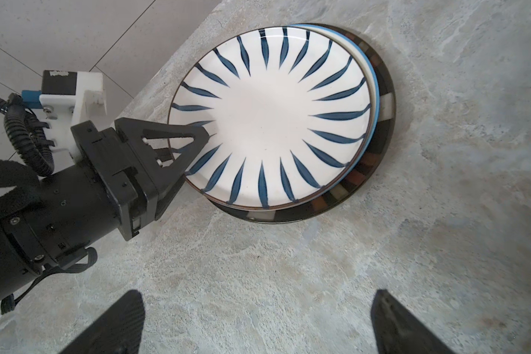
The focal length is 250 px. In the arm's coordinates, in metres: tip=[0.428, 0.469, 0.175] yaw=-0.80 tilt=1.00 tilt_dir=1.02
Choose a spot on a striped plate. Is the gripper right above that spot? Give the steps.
Striped plate: pixel (273, 113)
Going straight down, the gripper lands at: (308, 303)
Gap right in the image: about -0.015 m
Gap up in the image: about 0.177 m
Image right, in the arm's axes = (cos(yaw), sin(yaw)) = (cos(-0.80), sin(-0.80)) = (0.697, -0.717)
Image up, in the arm's axes = (-sin(yaw), cos(yaw)) = (0.717, 0.697)
Move = gap right * image right + gap up * image up = -0.015 * (0.697, -0.717) + 0.177 * (0.717, 0.697) = (0.116, 0.134) m
Target = tip + move = (0.428, 0.469) + (0.116, 0.134) = (0.544, 0.603) m
Length of the move = sqrt(0.116^2 + 0.134^2) = 0.177 m
Lined up (within 0.02 m)? 0.177 >= 0.02, so no
